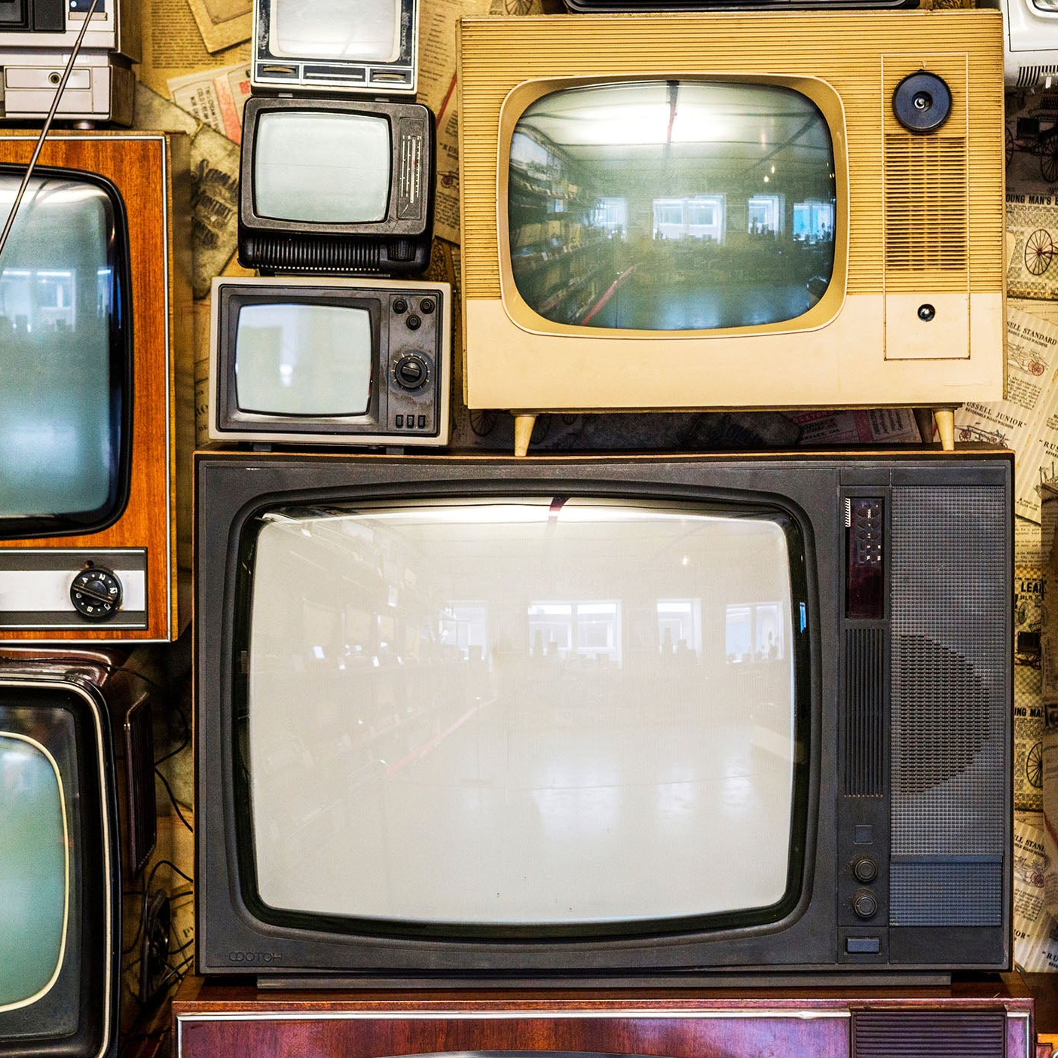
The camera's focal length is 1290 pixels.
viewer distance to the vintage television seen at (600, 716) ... 1153 mm
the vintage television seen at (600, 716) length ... 729 mm
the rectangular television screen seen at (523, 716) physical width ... 509 mm
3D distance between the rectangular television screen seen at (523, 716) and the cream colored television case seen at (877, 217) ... 555 mm
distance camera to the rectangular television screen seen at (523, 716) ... 1154 mm
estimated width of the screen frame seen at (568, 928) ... 530 mm
